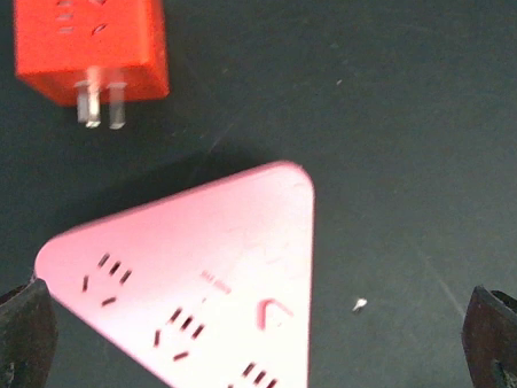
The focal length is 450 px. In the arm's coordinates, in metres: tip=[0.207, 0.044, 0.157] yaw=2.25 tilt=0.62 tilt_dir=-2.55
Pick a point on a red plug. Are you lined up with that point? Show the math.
Red plug: pixel (89, 20)
Where the gripper would land if it went straight down: (247, 272)
Offset right in the picture ≈ -0.071 m
Offset up in the picture ≈ 0.109 m
Picture right, in the arm's axes = (cos(yaw), sin(yaw)) = (cos(2.25), sin(2.25)) = (-0.628, 0.778)
Picture up, in the arm's axes = (-sin(yaw), cos(yaw)) = (-0.778, -0.628)
Move = offset right · picture right + offset up · picture up = -0.071 · (-0.628, 0.778) + 0.109 · (-0.778, -0.628) = (-0.040, -0.124) m
New position = tip + move = (0.207, 0.044) + (-0.040, -0.124) = (0.167, -0.080) m
Length of the move = √((-0.040)² + (-0.124)²) = 0.130 m
Lined up (within 0.02 m)? 0.130 ≥ 0.02, so no
